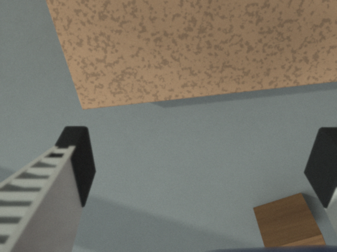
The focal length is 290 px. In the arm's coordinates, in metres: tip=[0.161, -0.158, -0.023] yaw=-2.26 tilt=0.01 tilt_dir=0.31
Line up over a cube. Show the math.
Cube: at (288, 223)
Where the gripper would land: (190, 66)
Gap right in the image ≈ 0.087 m
Gap up in the image ≈ -0.140 m
Image right, in the arm's axes = (cos(yaw), sin(yaw)) = (cos(-2.26), sin(-2.26)) = (-0.636, -0.772)
Image up, in the arm's axes = (-sin(yaw), cos(yaw)) = (0.772, -0.636)
Move = gap right * image right + gap up * image up = 0.087 * (-0.636, -0.772) + (-0.140) * (0.772, -0.636) = (-0.163, 0.022) m
Goal = tip + move = (0.161, -0.158) + (-0.163, 0.022) = (-0.002, -0.136) m
Length of the move = sqrt((-0.163)^2 + 0.022^2) = 0.164 m
Lined up to begin with (within 0.02 m)? 0.164 >= 0.02, so no
